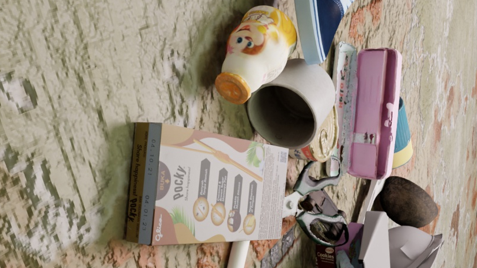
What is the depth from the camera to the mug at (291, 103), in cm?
62.3
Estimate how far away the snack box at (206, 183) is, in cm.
52.7
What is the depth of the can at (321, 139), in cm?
70.7
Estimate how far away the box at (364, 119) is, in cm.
81.5
